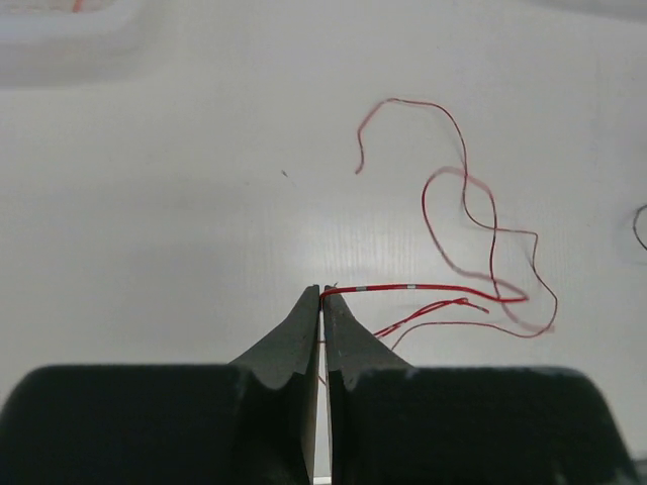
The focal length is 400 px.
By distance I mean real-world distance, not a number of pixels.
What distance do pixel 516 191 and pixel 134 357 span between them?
0.375m

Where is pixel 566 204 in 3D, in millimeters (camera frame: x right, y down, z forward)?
(244, -48, 366)

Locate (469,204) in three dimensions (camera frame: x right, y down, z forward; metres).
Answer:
(0.146, -0.046, 0.359)

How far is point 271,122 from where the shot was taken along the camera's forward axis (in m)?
0.342

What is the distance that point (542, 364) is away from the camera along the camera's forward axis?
370 mm

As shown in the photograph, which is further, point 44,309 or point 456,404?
point 44,309

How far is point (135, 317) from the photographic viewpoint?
339mm

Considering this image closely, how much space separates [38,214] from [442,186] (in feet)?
1.145

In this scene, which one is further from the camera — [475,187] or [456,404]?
[475,187]

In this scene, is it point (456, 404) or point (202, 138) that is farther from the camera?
point (202, 138)

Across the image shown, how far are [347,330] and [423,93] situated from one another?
31.7 cm

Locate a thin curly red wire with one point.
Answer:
(384, 287)

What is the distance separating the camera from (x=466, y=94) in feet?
1.161

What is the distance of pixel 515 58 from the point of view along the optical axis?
35.5cm

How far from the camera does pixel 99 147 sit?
33.2 centimetres

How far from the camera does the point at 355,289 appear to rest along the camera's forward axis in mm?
353

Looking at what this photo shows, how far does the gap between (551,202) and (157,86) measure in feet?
1.224

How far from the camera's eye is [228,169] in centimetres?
34.1
